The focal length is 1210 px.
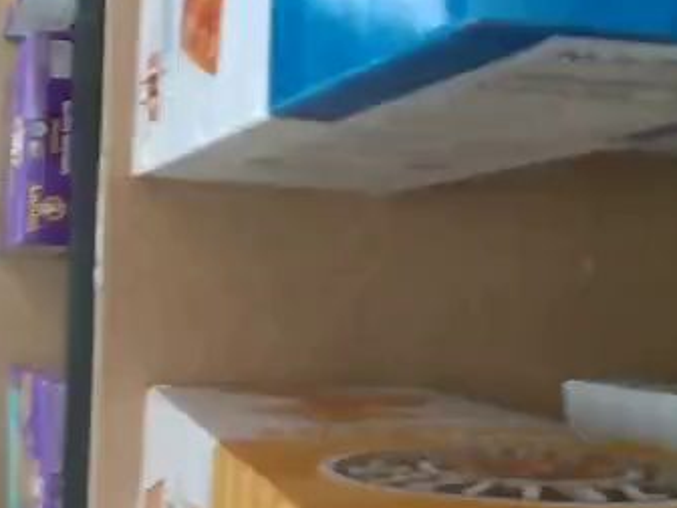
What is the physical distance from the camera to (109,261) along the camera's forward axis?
1.065 ft

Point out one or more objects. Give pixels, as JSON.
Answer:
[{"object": "round logo", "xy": [532, 476]}]

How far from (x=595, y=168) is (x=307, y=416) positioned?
0.153m

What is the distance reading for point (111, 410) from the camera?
0.324 m

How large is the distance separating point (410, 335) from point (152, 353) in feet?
0.247

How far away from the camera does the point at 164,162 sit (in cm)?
29.1

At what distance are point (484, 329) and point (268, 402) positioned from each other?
0.091 m

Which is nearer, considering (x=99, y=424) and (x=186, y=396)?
(x=186, y=396)

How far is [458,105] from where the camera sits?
0.602 ft

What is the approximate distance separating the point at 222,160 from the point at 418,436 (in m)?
0.082

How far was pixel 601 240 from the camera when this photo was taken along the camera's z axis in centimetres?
37.5

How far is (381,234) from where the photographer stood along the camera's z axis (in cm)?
35.1

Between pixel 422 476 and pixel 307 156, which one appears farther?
pixel 307 156

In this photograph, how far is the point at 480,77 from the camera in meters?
0.159

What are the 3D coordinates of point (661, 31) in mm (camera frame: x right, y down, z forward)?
(34, -24, 131)

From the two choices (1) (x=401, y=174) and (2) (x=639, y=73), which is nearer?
(2) (x=639, y=73)

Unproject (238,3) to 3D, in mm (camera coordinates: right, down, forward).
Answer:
(-18, -47, 223)

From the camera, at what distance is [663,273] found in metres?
0.381
